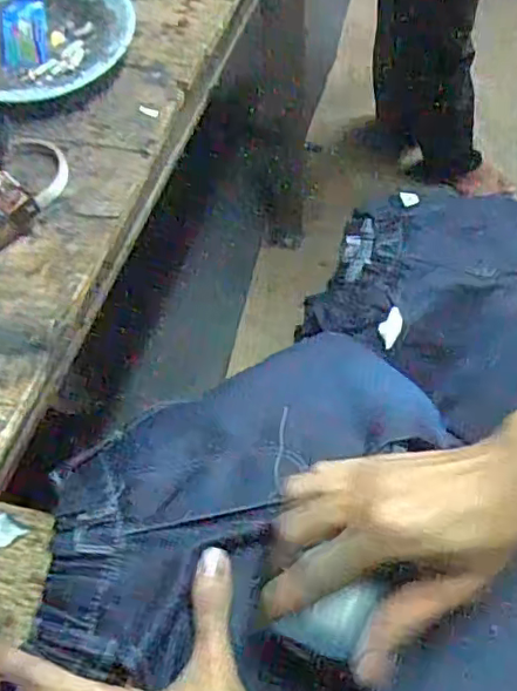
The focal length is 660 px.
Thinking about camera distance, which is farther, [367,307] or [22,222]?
[367,307]

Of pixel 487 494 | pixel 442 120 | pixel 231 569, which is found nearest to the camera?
pixel 487 494

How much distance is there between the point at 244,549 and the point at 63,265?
300 mm

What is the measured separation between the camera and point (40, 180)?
61.3cm

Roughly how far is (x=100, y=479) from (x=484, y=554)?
0.238m

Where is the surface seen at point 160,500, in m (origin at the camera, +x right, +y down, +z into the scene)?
(-0.061, 0.097, 0.409)

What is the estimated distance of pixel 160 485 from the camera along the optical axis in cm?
41.7

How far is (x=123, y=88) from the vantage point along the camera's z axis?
666 millimetres

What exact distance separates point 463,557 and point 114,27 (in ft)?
2.027

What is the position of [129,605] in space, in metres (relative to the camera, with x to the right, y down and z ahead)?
(-0.073, 0.148, 0.369)

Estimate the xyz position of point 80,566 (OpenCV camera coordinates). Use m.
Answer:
(-0.104, 0.131, 0.385)

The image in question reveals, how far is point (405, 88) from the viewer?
5.247ft

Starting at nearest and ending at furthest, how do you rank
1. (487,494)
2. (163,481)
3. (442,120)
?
(487,494) < (163,481) < (442,120)

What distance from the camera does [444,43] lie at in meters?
1.465

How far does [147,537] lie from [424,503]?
0.560 feet

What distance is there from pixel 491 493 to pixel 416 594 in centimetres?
6.3

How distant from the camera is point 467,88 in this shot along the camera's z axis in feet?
5.298

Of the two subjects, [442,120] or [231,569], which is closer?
[231,569]

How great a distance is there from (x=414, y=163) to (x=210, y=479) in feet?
5.080

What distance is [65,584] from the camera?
38.1 cm

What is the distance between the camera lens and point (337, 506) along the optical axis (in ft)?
1.093

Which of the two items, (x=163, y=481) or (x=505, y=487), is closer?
(x=505, y=487)

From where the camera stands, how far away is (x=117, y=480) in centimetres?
41.8
